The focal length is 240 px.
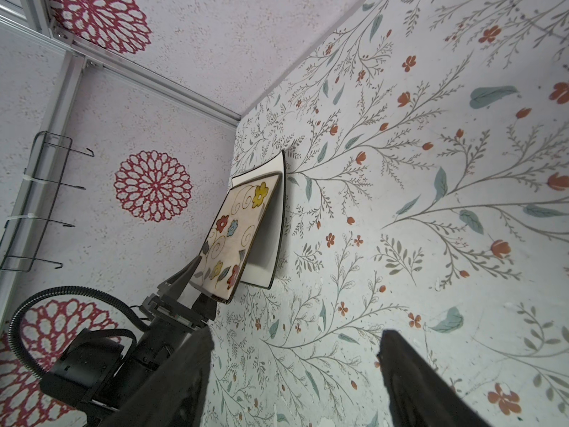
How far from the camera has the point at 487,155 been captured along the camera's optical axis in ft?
0.60

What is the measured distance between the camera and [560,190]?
147 mm

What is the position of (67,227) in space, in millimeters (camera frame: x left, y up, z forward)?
(442, -25, 513)

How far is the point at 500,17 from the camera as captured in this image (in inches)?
7.54

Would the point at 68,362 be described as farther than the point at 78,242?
No

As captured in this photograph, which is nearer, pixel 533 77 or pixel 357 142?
pixel 533 77

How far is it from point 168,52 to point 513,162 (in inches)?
25.26

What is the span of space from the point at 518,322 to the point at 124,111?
2.486 ft

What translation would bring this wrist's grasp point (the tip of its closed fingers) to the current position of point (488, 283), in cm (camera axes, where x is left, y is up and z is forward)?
(-14.7, 0.0, 7.5)

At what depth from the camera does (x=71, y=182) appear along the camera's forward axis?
0.52 m

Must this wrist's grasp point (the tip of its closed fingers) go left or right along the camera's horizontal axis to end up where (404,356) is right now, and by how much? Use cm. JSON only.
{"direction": "right", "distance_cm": 3.4}

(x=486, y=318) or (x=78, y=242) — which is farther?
(x=78, y=242)

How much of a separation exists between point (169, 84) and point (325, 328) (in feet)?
2.15

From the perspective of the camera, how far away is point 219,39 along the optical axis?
490 mm

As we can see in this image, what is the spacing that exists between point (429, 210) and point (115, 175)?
0.64 m

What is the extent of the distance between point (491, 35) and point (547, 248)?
0.570ft

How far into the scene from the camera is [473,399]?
0.548ft

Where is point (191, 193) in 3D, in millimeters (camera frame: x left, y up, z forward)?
(251, 51, 662)

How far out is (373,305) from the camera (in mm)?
244

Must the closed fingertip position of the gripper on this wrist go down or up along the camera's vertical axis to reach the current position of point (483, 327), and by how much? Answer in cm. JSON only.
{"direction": "down", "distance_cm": 3.0}

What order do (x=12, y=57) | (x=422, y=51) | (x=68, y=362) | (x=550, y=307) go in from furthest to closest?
1. (x=12, y=57)
2. (x=68, y=362)
3. (x=422, y=51)
4. (x=550, y=307)

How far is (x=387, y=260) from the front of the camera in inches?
9.45

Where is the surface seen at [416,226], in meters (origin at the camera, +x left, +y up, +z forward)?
(-0.126, -0.012, 0.221)

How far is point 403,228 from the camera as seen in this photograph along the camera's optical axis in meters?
0.23

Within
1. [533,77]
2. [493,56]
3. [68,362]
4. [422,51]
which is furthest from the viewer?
[68,362]

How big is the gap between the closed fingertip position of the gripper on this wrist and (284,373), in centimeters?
29.1

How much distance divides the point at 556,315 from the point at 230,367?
0.47 metres
